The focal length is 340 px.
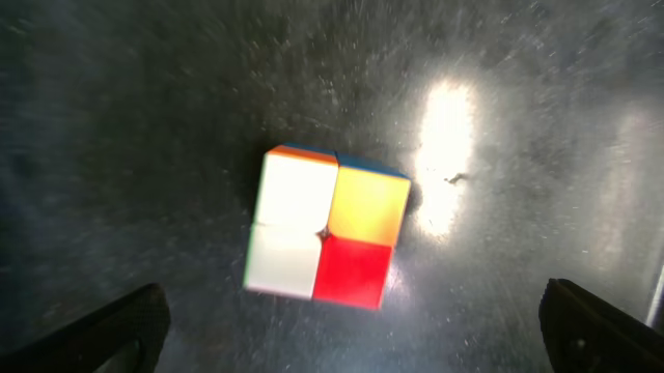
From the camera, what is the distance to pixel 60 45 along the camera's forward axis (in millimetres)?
157

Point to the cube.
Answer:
(324, 240)

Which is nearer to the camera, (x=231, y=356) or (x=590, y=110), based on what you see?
(x=590, y=110)

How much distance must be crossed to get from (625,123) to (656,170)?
3.1 cm

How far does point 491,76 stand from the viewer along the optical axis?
164 millimetres

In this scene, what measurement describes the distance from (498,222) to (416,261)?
4.7 centimetres

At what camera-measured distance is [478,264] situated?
0.593ft

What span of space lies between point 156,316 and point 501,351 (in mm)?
184

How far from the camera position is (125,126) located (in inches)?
6.48

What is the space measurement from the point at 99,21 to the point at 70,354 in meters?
0.155

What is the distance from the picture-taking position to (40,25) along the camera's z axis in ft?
0.510

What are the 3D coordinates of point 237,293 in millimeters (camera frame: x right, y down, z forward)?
(-50, 56, 181)

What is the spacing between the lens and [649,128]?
0.553 feet

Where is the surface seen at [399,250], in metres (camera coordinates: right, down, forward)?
(0.037, 0.032, 0.178)

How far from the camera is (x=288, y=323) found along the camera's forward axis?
0.608 ft

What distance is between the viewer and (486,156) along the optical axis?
0.560ft

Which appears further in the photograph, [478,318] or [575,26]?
[478,318]
